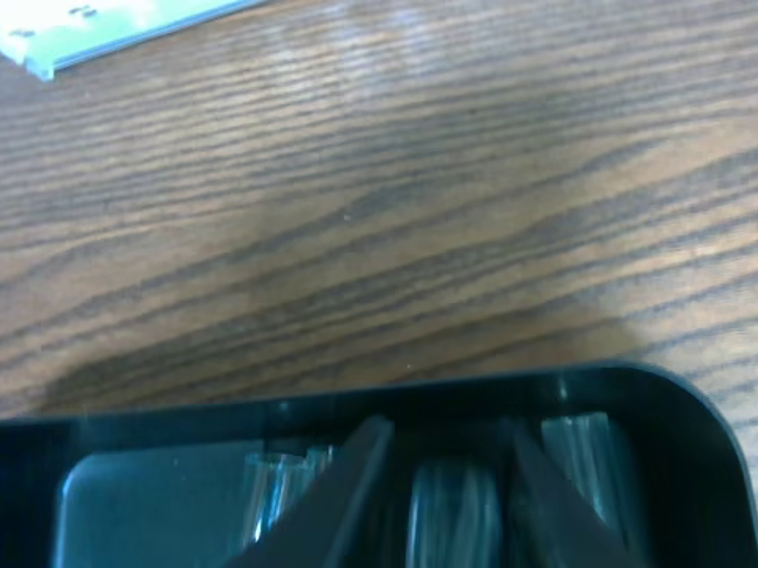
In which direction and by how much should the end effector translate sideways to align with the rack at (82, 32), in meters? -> 0.131 m left.
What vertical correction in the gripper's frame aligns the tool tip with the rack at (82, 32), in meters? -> You'd move 0.068 m up.
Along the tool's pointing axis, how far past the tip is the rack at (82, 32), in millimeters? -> Around 129 mm forward.
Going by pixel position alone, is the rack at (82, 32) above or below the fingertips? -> The rack at (82, 32) appears above the fingertips in the image.
